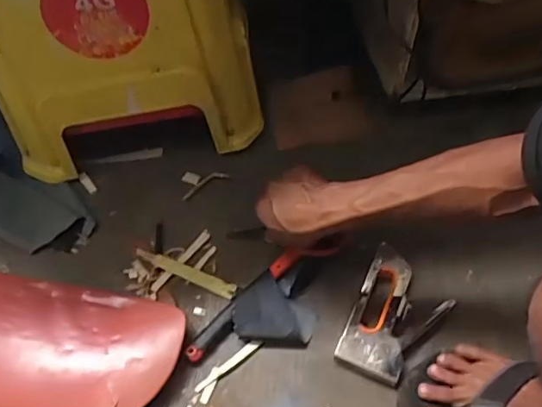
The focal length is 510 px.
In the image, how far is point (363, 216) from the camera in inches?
20.82

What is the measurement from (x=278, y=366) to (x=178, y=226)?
0.856 ft

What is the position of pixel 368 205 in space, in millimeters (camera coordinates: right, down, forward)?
(101, 2, 524)

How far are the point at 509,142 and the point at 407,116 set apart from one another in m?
0.369

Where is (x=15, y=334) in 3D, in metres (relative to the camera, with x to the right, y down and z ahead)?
(-0.316, 0.163, 0.621)

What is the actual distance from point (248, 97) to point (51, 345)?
1.420ft

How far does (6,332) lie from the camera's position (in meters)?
0.620

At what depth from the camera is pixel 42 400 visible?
593 millimetres

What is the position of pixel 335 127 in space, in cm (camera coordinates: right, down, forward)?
(10.4, -12.2, 81.8)

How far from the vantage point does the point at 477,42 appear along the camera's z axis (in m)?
0.770

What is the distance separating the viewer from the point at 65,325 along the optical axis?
635 mm

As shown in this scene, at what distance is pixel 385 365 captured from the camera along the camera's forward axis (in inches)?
23.73

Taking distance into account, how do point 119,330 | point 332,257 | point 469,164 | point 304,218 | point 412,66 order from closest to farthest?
point 469,164
point 304,218
point 119,330
point 332,257
point 412,66

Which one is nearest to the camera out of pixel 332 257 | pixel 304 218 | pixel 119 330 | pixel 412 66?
pixel 304 218

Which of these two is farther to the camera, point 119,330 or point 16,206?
point 16,206

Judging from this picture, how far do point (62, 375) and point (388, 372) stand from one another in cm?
39.3

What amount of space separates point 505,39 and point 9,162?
31.45 inches

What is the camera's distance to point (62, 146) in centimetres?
71.3

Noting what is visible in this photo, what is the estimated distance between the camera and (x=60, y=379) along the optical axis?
603mm

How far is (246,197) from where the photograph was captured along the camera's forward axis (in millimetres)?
781

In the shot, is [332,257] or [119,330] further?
[332,257]

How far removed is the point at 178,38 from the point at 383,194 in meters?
0.328
